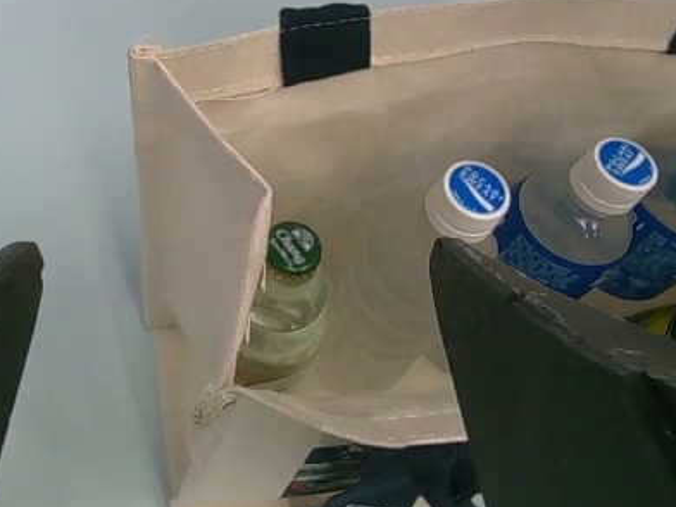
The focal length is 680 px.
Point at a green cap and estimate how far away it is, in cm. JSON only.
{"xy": [295, 250], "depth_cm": 29.9}
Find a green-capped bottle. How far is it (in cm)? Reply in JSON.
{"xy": [288, 319], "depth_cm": 31.8}
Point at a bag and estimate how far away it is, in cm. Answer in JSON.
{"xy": [318, 116], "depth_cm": 29.1}
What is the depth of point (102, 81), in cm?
55.6
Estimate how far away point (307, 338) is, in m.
0.332
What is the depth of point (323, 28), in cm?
25.7
